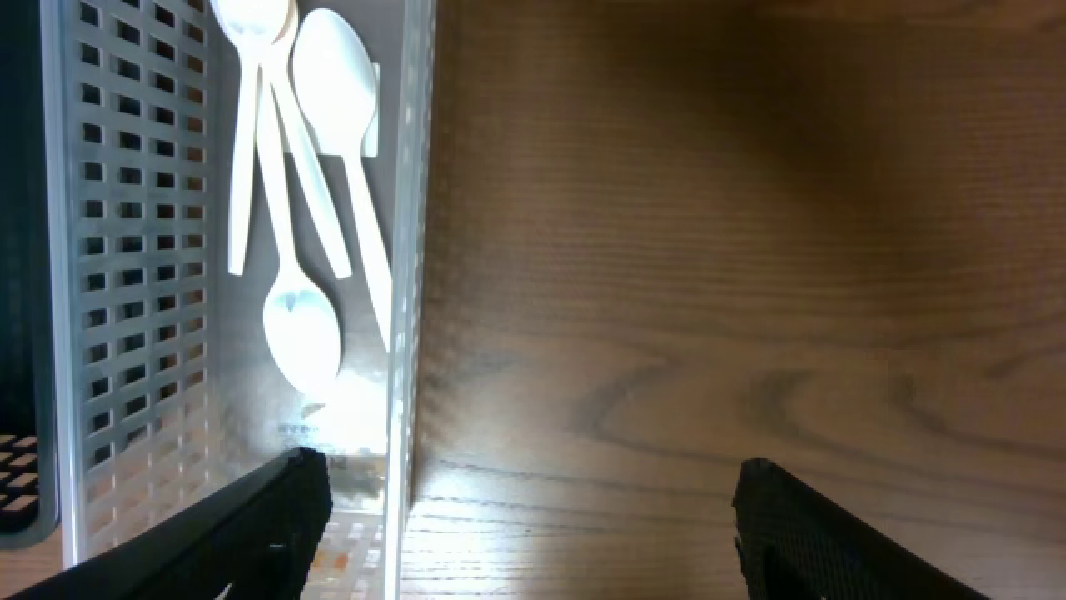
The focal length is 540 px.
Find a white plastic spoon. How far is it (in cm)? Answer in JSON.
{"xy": [302, 325], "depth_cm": 27.1}
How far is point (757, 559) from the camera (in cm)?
8.7
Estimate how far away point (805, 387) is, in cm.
29.1
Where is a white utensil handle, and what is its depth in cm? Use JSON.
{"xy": [312, 177], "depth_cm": 26.2}
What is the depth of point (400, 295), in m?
0.273
